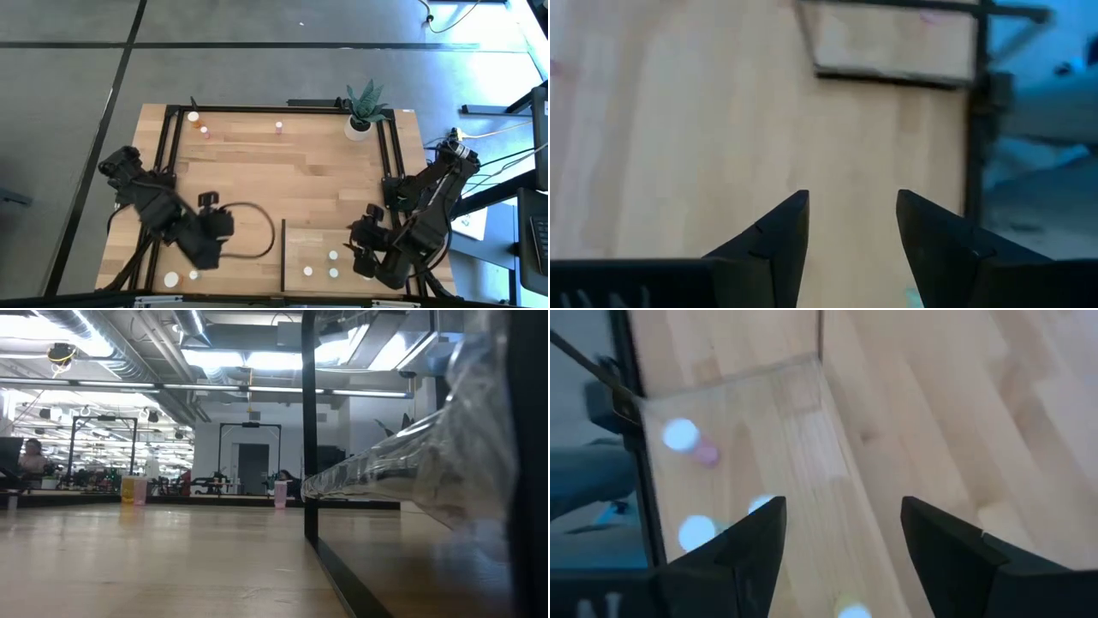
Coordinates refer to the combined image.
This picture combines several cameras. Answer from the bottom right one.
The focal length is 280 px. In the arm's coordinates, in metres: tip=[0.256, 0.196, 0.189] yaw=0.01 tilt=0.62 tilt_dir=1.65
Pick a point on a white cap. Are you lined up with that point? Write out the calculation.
White cap: pixel (687, 438)
Where the gripper would land if lowered straight down: (843, 525)
Offset right in the image ≈ -0.122 m
Offset up in the image ≈ 0.063 m
Image right, in the arm's axes = (cos(yaw), sin(yaw)) = (cos(0.01), sin(0.01)) = (1.000, 0.010)
Image up, in the arm's axes = (-sin(yaw), cos(yaw)) = (-0.010, 1.000)
Move = offset right · image right + offset up · image up = -0.122 · (1.000, 0.010) + 0.063 · (-0.010, 1.000) = (-0.123, 0.062) m
Target = tip + move = (0.256, 0.196) + (-0.123, 0.062) = (0.133, 0.258) m
Length of the move = √((-0.123)² + 0.062²) = 0.138 m
Lined up (within 0.02 m)? 0.138 ≥ 0.02, so no
